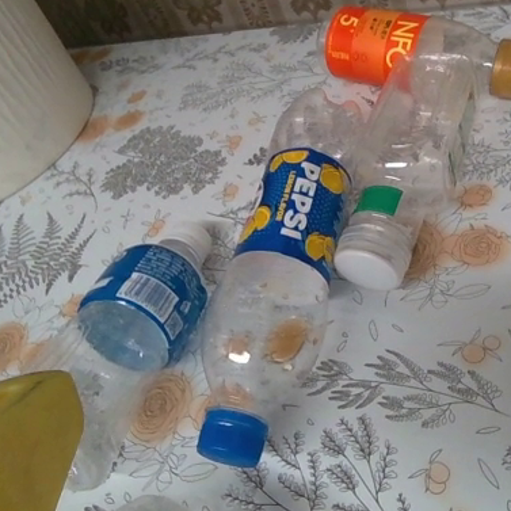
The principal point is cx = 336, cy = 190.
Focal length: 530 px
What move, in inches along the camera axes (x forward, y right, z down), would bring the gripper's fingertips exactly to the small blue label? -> (7.3, -4.1, 0.9)
